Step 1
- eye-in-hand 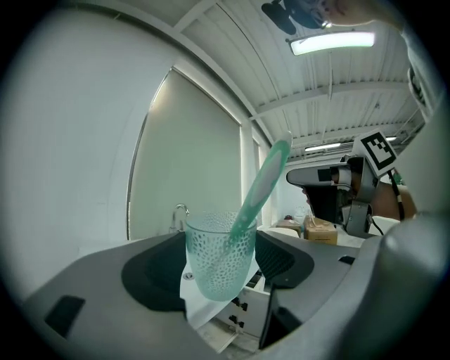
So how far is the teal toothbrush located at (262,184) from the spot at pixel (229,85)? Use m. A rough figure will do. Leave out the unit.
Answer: 1.9
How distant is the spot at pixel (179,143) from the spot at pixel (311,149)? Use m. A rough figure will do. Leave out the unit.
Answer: 3.7
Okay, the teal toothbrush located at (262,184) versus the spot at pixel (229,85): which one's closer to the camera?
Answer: teal toothbrush located at (262,184)
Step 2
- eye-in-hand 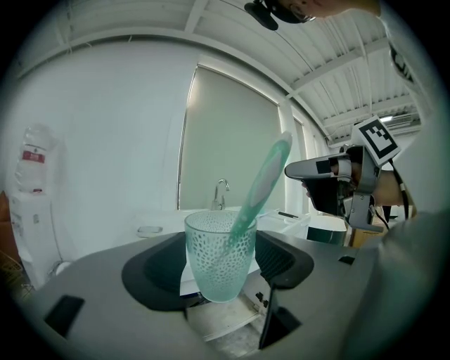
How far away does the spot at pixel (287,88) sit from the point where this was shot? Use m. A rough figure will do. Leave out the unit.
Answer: 1.4
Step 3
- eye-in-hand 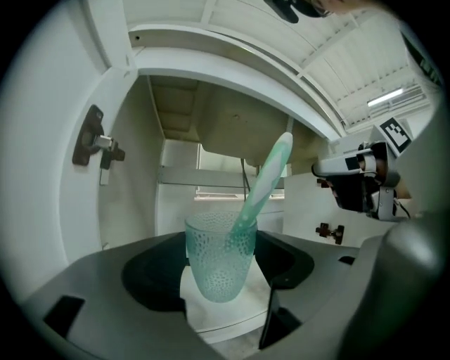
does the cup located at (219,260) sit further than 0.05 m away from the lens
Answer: yes
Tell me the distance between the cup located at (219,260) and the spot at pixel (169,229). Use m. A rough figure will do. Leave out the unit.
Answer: 0.5
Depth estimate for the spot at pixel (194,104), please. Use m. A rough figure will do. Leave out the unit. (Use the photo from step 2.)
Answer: 0.9
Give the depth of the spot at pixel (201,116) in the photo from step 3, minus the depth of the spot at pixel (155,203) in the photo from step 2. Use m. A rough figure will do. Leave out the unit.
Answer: -0.3
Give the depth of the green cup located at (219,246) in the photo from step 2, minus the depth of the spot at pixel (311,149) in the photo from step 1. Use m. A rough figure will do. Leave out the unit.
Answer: -2.7
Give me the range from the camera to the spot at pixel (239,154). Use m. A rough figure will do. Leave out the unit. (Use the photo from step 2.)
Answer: 1.1
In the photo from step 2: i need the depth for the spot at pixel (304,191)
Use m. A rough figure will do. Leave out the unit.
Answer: 1.9
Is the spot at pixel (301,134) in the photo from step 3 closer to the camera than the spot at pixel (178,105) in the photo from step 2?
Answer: yes
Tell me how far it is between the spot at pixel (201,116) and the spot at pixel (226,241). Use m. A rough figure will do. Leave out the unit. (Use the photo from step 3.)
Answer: 0.4
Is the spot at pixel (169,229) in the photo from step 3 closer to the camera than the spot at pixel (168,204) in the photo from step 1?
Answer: yes
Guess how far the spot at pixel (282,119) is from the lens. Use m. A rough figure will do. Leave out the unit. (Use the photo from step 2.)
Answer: 1.6
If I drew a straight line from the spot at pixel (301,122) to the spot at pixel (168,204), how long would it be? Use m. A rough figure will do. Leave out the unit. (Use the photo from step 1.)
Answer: 3.2
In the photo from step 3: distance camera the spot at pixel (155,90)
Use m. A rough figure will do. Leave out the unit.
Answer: 0.2
